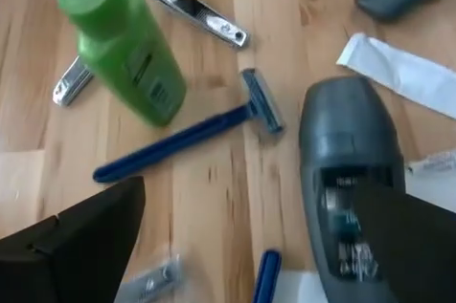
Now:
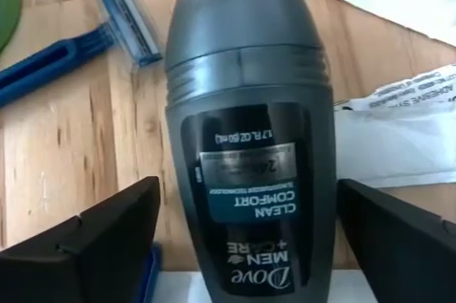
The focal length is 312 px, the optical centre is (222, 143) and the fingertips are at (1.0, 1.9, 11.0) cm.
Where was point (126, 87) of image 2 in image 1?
[255, 146]
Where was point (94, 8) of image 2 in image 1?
[237, 94]
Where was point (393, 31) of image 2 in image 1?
[438, 117]
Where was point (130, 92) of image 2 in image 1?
[258, 149]
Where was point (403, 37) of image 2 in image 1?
[446, 122]
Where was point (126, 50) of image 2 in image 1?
[260, 123]
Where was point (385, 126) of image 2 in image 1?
[435, 182]
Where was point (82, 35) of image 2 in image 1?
[230, 112]
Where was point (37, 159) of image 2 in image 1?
[195, 189]
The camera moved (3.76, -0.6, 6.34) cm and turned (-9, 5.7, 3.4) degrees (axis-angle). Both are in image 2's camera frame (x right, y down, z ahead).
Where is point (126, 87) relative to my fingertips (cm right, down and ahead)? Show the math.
Match in image 1: (255, 146)
Lens distortion: small
Without the rotation = (255, 146) rotated by (9, -5.7, -3.4) degrees = (223, 96)
Parallax in x = 223 - 126 = 97 px
Pixels from centre = 223 - 222 = 1 px
Depth = (focal length × move right - pixels from centre × move ahead) / parallax = (312 × 3.76 - 1 × 6.34) / 97 = (1173.12 - 6.34) / 97 = 1166.78 / 97 = 12.0 cm
Right of the camera = (x - centre x) × depth / focal length = (126 - 222) × 12.0 / 312 = -3.7 cm
Down from the camera = (y - centre y) × depth / focal length = (87 - 143) × 12.0 / 312 = -2.2 cm
From the fingertips = (right, down, depth) - fingertips = (-3.7, -2.2, 12.0) - (1.0, 1.9, 11.0) = (-4.7, -4.1, 1.0) cm
Is that point where the fingertips would close? no
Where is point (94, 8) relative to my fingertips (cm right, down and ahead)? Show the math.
Match in image 1: (237, 94)
Lens distortion: small
Without the rotation = (237, 94) rotated by (9, -5.7, -3.4) degrees = (201, 42)
Parallax in x = 201 - 94 = 107 px
Pixels from centre = 201 - 222 = -21 px
Depth = (focal length × move right - pixels from centre × move ahead) / parallax = (312 × 3.76 - (-21) × 6.34) / 107 = (1173.12 - (-133.14)) / 107 = 1306.26 / 107 = 12.2 cm
Right of the camera = (x - centre x) × depth / focal length = (94 - 222) × 12.2 / 312 = -5.0 cm
Down from the camera = (y - centre y) × depth / focal length = (8 - 143) × 12.2 / 312 = -5.3 cm
From the fingertips = (right, down, depth) - fingertips = (-5.0, -5.3, 12.2) - (1.0, 1.9, 11.0) = (-6.0, -7.2, 1.2) cm
Is that point where the fingertips would close? no
